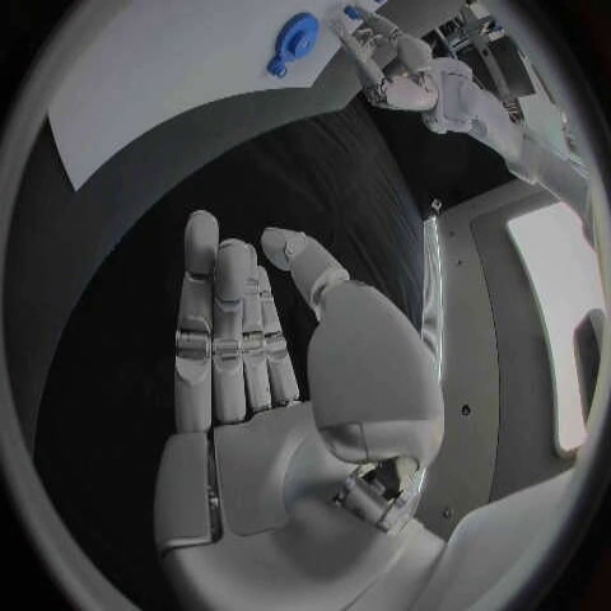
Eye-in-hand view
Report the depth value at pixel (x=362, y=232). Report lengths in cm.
approximately 116.8 cm
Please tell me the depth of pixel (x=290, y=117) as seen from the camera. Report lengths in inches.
approximately 12.6 in
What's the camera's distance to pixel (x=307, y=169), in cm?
approximately 90.7 cm
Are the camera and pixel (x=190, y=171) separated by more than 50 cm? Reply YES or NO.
NO
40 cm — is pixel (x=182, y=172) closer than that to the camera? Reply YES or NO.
YES
